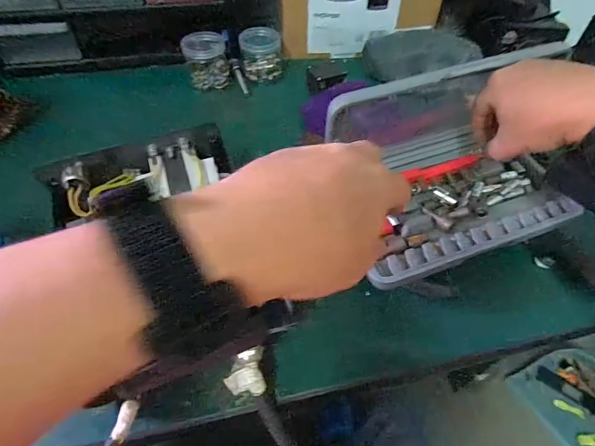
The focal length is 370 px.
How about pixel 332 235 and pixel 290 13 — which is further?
pixel 290 13

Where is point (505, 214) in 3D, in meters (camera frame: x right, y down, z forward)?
(0.214, -0.009, 0.364)

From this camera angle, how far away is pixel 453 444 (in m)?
1.033

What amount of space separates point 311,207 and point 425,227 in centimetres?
24.9

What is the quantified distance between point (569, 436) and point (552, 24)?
1.077 metres

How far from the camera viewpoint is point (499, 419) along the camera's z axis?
3.441 feet

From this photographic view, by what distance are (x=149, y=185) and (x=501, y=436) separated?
118.2cm

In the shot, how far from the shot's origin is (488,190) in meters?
0.391

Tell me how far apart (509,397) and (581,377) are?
0.749 ft

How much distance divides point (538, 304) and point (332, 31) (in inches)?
20.35

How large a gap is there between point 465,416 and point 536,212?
0.947m

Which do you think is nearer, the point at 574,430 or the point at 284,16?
the point at 284,16

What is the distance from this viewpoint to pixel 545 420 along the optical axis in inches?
40.05

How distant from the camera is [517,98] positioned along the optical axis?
0.259 metres

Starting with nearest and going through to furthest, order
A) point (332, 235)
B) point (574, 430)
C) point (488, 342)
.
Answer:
point (332, 235)
point (488, 342)
point (574, 430)

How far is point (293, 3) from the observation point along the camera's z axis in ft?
1.922

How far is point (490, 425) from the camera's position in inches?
41.07

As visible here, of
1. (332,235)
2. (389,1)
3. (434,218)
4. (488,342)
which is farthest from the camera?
(389,1)

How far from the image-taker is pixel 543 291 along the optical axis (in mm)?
397

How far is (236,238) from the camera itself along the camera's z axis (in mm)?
132

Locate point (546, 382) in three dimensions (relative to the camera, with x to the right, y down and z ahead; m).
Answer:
(0.753, 0.483, 1.062)

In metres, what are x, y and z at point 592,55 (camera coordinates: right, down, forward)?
(0.474, -0.270, 0.559)
